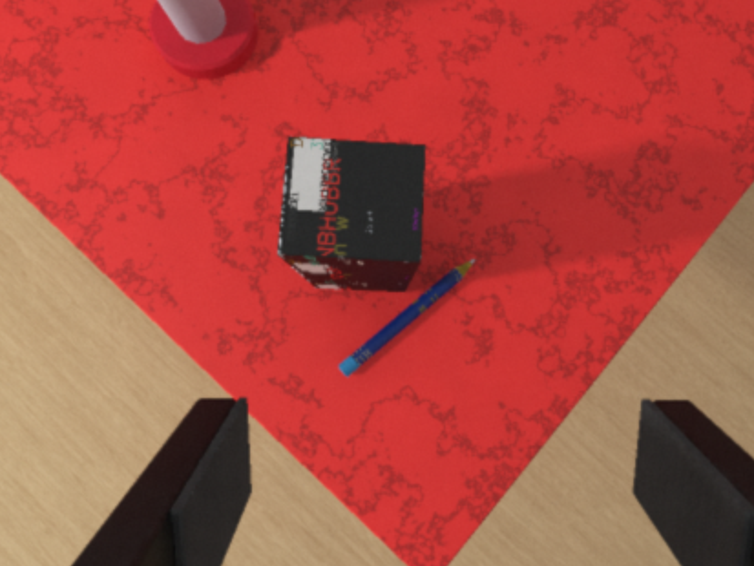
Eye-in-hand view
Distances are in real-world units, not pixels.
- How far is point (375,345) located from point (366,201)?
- 18.3 centimeters
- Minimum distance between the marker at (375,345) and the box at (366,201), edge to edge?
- 1.0 centimeters
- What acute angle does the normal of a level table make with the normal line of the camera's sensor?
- 6°
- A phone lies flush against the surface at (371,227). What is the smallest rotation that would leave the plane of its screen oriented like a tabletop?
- 0°
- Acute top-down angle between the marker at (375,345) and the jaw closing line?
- 40°
